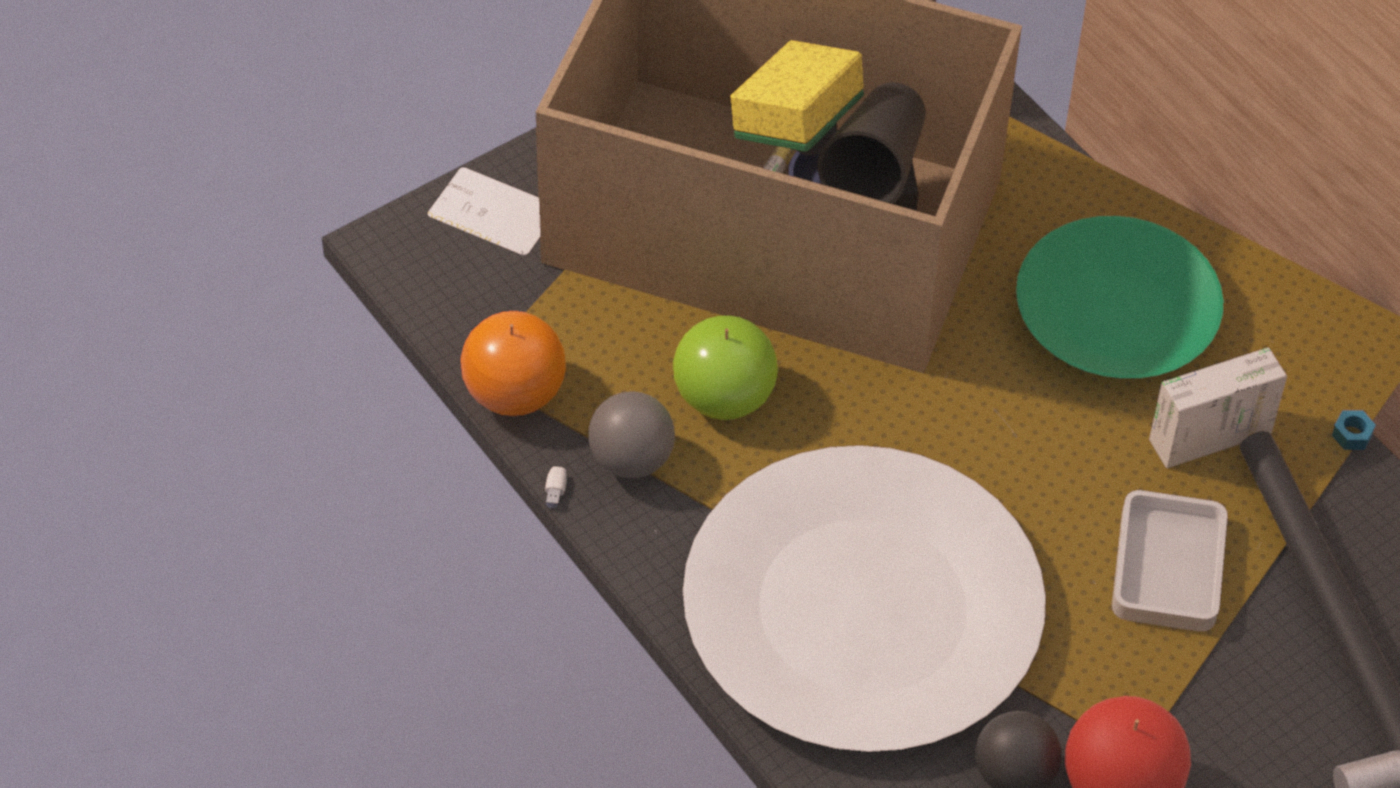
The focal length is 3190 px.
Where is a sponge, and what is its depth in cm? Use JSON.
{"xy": [797, 96], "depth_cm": 226.7}
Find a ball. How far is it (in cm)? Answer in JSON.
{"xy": [1018, 751], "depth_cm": 208.8}
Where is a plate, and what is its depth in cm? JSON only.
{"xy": [864, 598], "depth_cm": 221.2}
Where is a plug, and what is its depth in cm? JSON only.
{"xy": [555, 486], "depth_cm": 225.9}
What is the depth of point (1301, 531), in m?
2.227
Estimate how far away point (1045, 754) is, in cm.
209.2
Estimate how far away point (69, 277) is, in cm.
334.0
